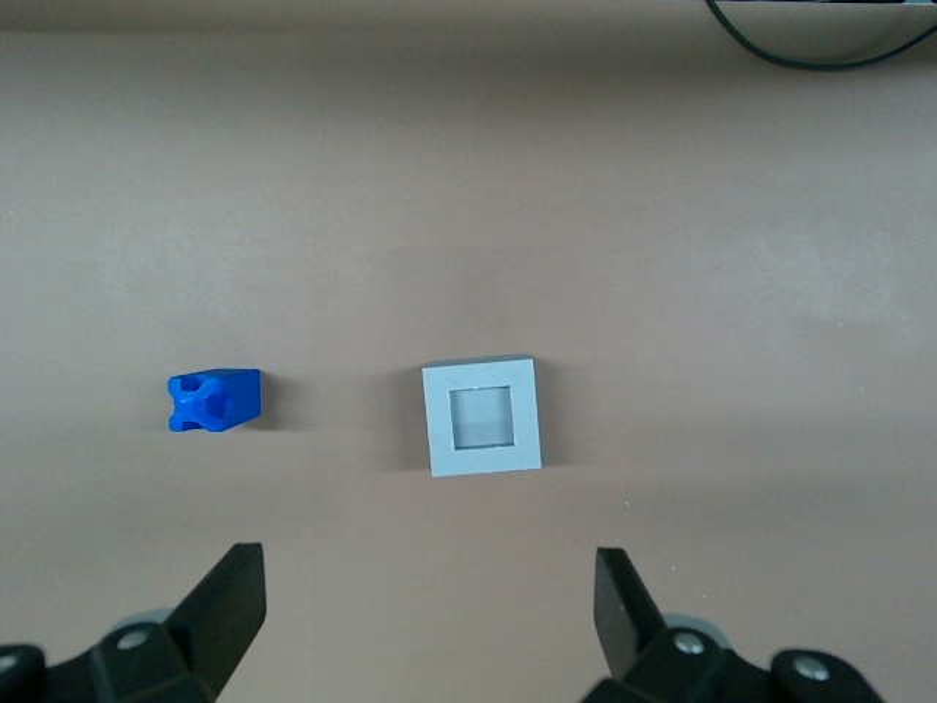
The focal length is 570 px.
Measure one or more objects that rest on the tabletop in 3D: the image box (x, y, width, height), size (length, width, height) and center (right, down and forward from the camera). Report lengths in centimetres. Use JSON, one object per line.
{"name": "blue plastic block", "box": [167, 369, 95, 63], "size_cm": [4.9, 4.8, 9.4], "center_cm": [-21.7, 3.9, 49.4]}

